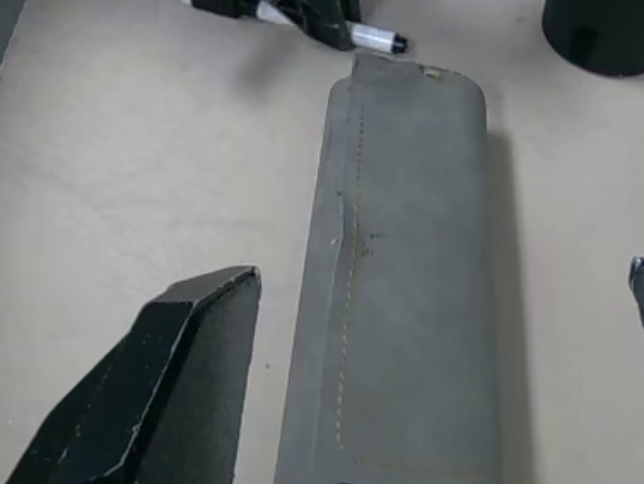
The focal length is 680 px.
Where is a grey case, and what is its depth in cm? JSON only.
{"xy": [390, 419], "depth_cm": 16.9}
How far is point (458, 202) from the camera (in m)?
0.208
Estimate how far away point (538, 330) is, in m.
0.213
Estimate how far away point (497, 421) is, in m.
0.179
